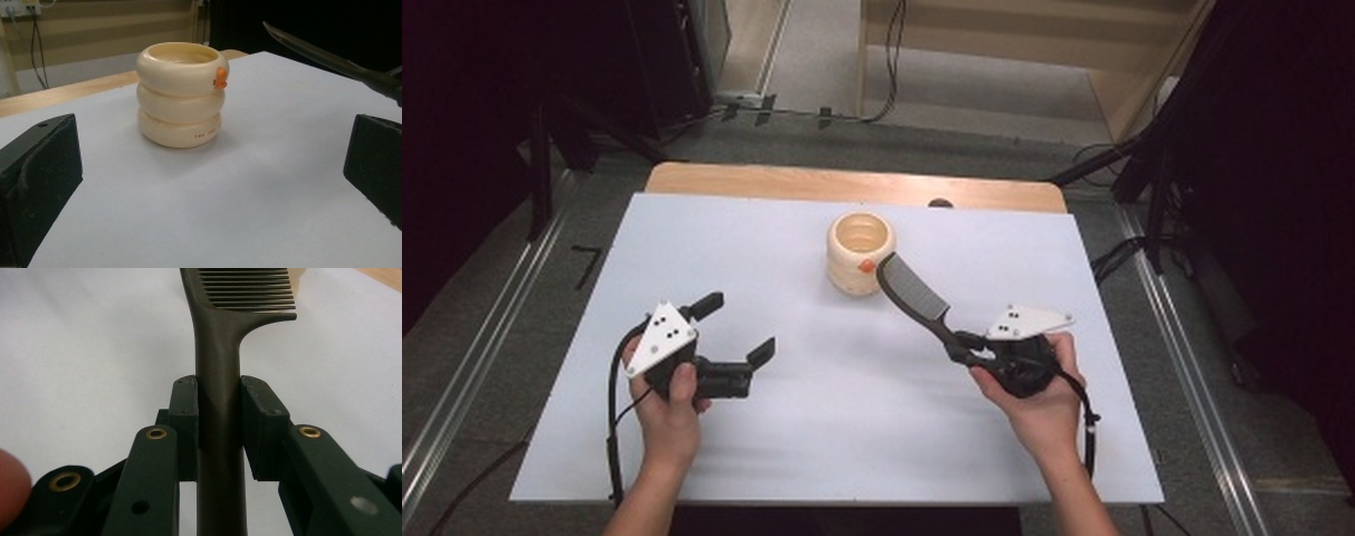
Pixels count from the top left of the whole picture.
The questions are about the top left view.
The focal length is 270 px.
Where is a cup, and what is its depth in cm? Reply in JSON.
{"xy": [182, 94], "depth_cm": 27.1}
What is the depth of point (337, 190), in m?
0.267
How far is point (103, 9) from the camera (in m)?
1.515
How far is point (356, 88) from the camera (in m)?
0.490
